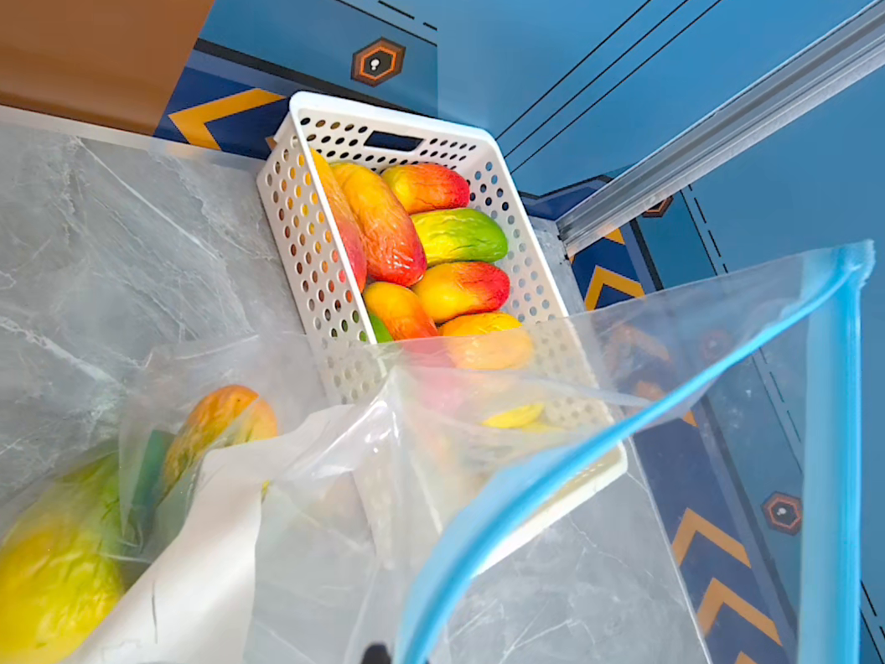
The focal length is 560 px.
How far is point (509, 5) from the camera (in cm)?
43.9
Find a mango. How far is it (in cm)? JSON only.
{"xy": [395, 256], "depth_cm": 47.7}
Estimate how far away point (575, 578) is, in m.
0.543
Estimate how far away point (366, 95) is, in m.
0.482
